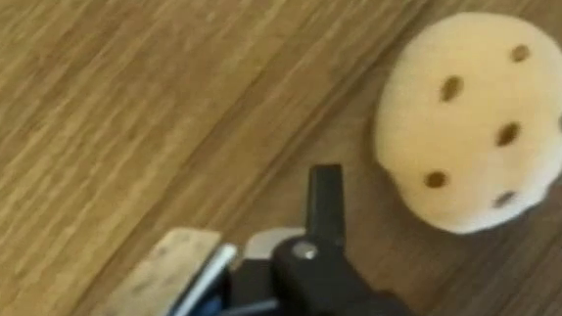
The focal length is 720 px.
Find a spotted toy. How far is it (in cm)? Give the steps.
Position in the image: (480, 118)
Endpoints: (418, 218), (534, 25)
Apparent size = sqrt((534 - 418)^2 + (218 - 25)^2) = 225 px
Physical size: about 5.5 cm
Depth = focal length * physical size / apparent size = 720 * 5.5 / 225 = 17.6 cm
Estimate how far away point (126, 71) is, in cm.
17.4
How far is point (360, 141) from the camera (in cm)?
19.2
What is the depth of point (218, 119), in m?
0.182
